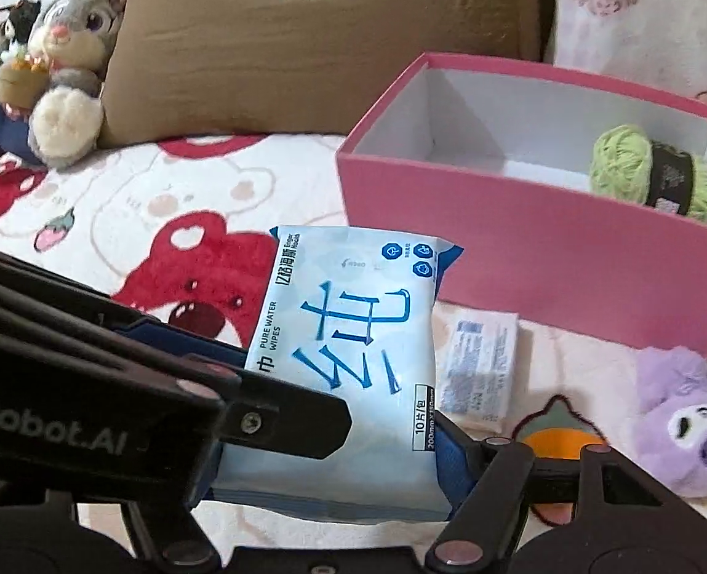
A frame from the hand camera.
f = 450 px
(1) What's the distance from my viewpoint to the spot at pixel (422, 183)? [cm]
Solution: 25.7 centimeters
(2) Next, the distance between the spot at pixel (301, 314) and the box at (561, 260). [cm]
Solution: 17.5 centimeters
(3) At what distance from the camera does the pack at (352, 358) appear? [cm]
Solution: 13.9 centimeters
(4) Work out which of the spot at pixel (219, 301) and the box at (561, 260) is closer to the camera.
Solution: The box at (561, 260)
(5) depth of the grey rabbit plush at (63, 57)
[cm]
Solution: 56.5 centimeters
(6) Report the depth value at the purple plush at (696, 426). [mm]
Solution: 188 millimeters
